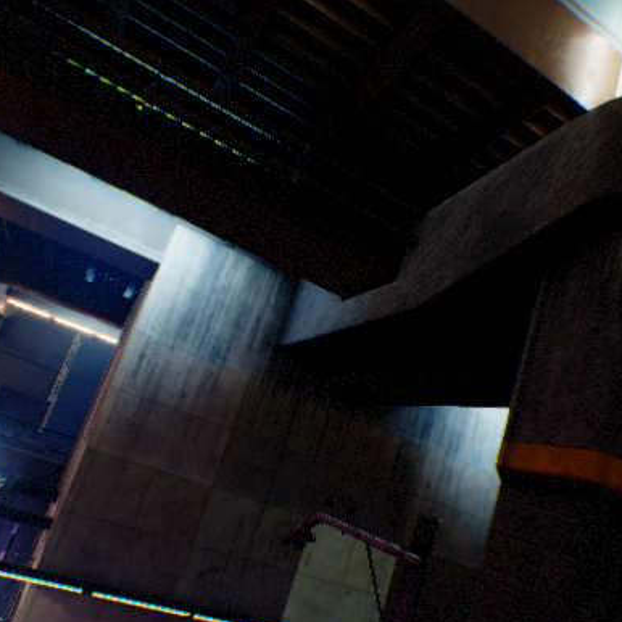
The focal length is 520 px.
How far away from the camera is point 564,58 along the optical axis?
6930mm

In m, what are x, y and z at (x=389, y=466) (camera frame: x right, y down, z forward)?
(2.28, 4.66, 14.95)

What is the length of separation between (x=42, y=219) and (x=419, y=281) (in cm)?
964

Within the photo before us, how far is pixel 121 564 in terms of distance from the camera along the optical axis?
11.5m

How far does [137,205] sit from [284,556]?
32.6 feet

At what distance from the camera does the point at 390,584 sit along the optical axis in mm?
14339

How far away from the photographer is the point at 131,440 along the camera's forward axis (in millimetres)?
12114

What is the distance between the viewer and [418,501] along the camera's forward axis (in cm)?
1517

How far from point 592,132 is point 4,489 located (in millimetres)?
14952

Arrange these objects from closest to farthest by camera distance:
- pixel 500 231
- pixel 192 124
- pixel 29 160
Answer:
pixel 500 231 → pixel 192 124 → pixel 29 160

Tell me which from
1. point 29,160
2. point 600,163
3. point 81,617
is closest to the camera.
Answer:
point 600,163

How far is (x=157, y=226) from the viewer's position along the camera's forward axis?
1334cm

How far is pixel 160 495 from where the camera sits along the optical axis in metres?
12.2

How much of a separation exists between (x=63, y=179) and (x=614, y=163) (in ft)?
37.7

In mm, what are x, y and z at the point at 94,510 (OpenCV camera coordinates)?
(-5106, 4711, 11501)

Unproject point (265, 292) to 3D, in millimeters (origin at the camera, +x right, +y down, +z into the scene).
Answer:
(-1293, -429, 14234)

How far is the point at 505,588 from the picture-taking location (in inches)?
218

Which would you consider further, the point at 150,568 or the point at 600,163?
the point at 150,568

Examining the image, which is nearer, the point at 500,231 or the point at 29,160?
the point at 500,231

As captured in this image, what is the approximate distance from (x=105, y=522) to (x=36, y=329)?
34.0m

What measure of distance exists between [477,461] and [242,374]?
8268mm

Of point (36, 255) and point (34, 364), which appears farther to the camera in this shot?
point (34, 364)

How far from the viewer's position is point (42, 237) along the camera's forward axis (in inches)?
804
